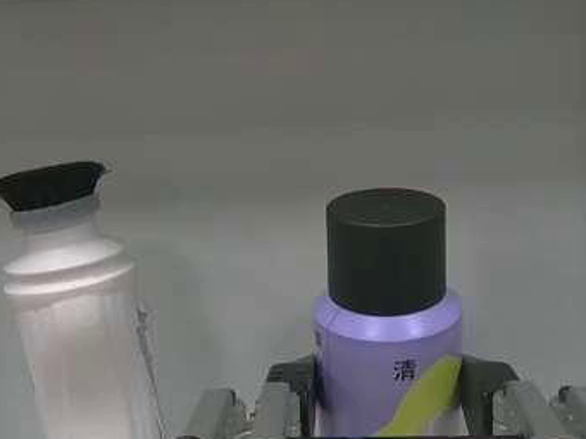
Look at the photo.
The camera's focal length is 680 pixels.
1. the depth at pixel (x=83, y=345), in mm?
208 mm.
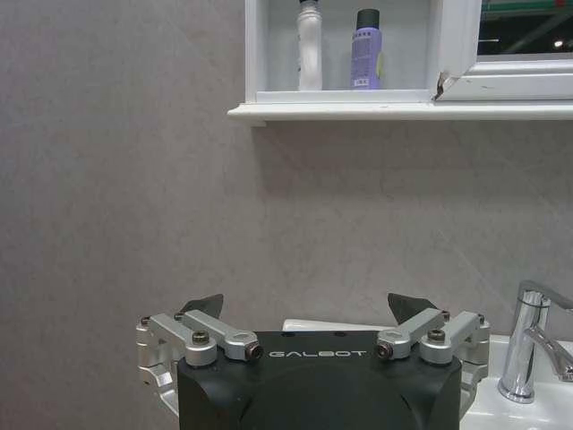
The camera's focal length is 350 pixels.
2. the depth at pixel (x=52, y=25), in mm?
672 mm.
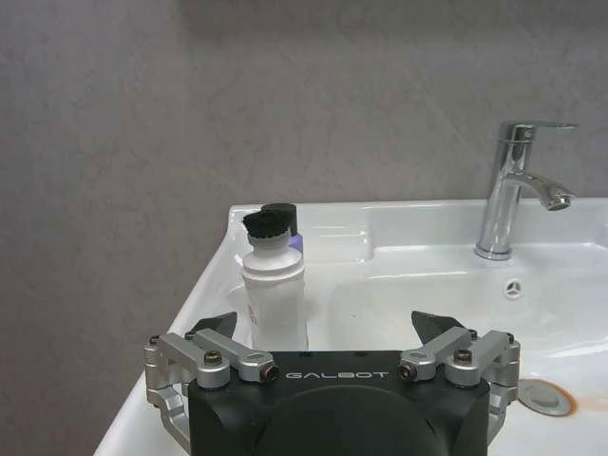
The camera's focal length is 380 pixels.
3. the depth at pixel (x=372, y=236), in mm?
571 mm.
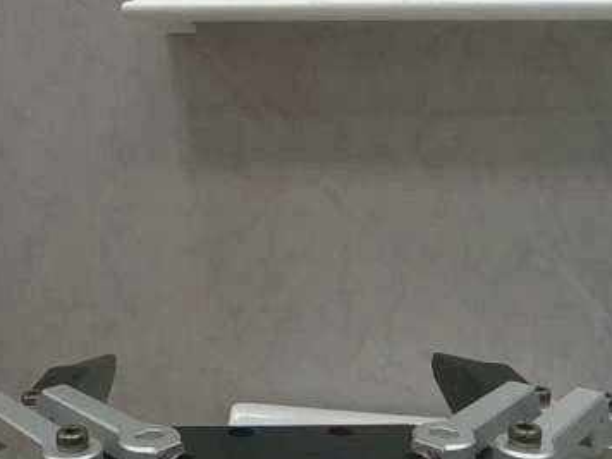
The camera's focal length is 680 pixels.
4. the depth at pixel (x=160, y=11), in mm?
504 mm.
